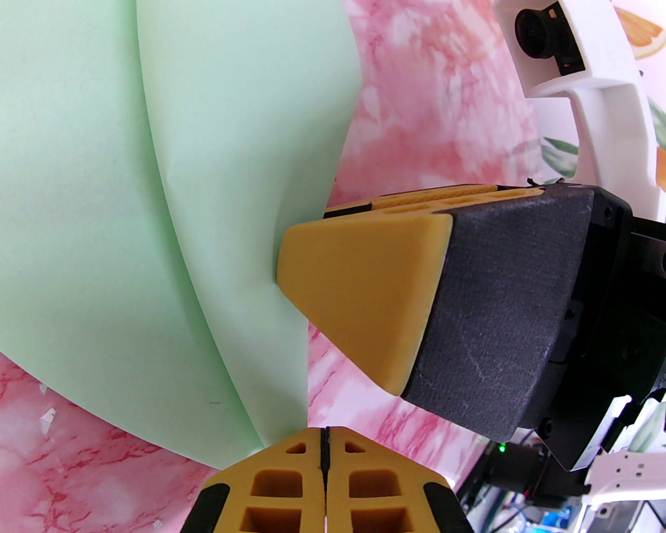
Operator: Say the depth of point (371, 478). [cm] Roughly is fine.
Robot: The camera is 7 cm from point (371, 478).
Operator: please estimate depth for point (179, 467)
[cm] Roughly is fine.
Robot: I'd estimate 8 cm.
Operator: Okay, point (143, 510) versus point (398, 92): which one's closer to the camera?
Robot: Point (143, 510), by the look of it.
